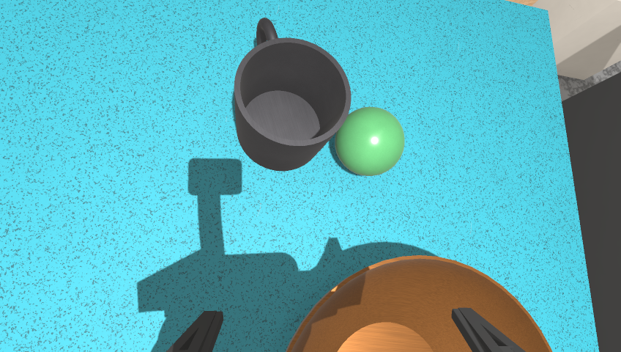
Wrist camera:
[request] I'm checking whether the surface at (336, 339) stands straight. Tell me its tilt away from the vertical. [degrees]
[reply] 52
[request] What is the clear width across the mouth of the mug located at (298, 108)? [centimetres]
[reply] 8.6
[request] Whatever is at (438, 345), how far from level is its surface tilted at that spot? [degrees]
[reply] 38
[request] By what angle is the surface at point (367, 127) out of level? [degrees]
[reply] 23
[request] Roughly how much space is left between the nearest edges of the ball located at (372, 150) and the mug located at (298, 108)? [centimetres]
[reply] 0.6
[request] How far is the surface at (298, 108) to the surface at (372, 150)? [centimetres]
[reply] 9.8
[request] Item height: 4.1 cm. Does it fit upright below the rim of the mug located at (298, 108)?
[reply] Yep.
